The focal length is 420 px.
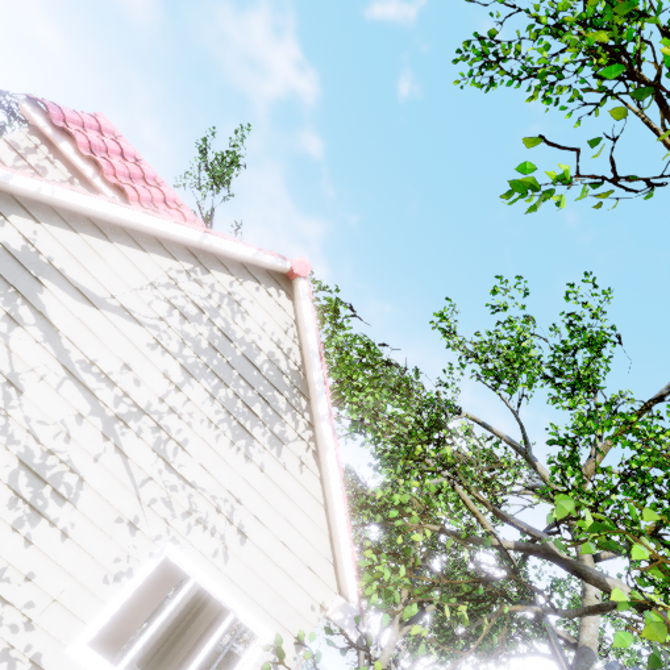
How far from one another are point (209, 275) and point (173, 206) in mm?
2114

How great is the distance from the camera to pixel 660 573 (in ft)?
9.80

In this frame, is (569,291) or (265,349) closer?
(265,349)

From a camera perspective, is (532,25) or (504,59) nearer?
(532,25)

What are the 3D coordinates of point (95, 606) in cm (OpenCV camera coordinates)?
(-279, 316, 520)

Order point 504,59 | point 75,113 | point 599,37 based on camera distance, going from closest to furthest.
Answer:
point 599,37, point 75,113, point 504,59

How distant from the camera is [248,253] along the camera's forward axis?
660cm

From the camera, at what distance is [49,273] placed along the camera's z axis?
18.5ft

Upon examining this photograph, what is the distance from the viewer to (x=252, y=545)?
19.9 ft

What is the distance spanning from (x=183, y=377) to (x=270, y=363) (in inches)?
50.4

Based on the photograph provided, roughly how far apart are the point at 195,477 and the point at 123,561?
120 centimetres

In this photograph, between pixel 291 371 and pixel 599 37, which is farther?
pixel 291 371

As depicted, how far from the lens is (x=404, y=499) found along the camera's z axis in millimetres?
5949

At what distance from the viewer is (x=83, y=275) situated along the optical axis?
5.80 meters

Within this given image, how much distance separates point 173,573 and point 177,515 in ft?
11.2

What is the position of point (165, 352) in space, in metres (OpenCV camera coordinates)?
(-2.36, 0.23, 6.06)

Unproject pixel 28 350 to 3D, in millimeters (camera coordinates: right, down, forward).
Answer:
(-3722, 185, 5382)

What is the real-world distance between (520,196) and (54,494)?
6034 mm

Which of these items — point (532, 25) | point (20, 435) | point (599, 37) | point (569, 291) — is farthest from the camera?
point (569, 291)

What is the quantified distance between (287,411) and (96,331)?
285cm

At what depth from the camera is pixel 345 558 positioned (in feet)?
20.8

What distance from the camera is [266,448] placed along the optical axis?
6409 mm

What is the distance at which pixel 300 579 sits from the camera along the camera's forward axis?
6271 millimetres
